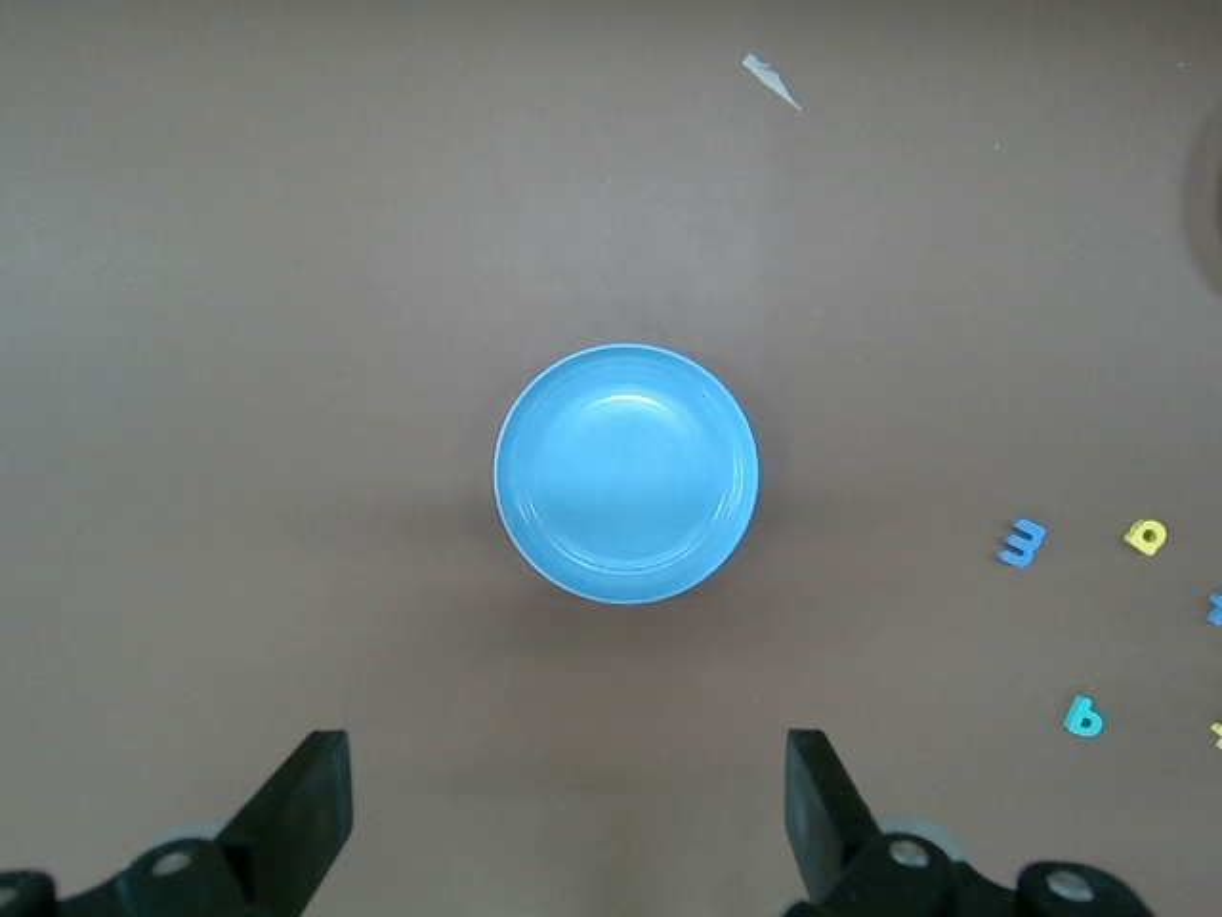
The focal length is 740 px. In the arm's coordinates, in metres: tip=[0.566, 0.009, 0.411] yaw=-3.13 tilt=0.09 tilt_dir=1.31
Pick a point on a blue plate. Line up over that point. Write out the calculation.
Blue plate: pixel (625, 467)
Where the gripper would land: (616, 451)
Offset right in the image ~ 0.006 m
Offset up in the image ~ -0.012 m
Image right, in the arm's axes = (cos(yaw), sin(yaw)) = (cos(-3.13), sin(-3.13)) = (-1.000, -0.012)
Image up, in the arm's axes = (-sin(yaw), cos(yaw)) = (0.012, -1.000)
Move = offset right * image right + offset up * image up = 0.006 * (-1.000, -0.012) + (-0.012) * (0.012, -1.000) = (-0.006, 0.012) m
Goal = tip + move = (0.566, 0.009) + (-0.006, 0.012) = (0.560, 0.021) m
Distance to move = sqrt((-0.006)**2 + 0.012**2) = 0.013 m
Lined up already (within 0.02 m)? 0.013 < 0.02, so yes
